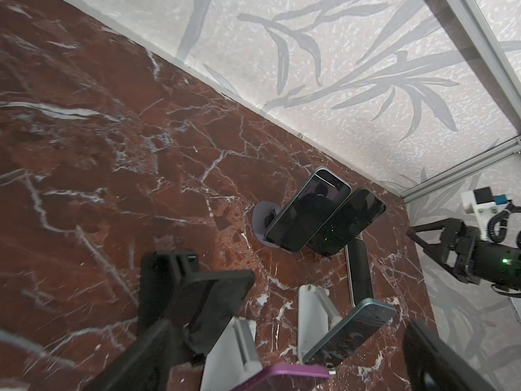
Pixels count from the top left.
1. Is the robot hand farther right than the grey stand @ x=316, y=310? (Y/N)
N
2. To end up at the purple-edged phone @ x=280, y=382, does the grey stand @ x=316, y=310 have to move farther from the camera or closer to it?
Closer
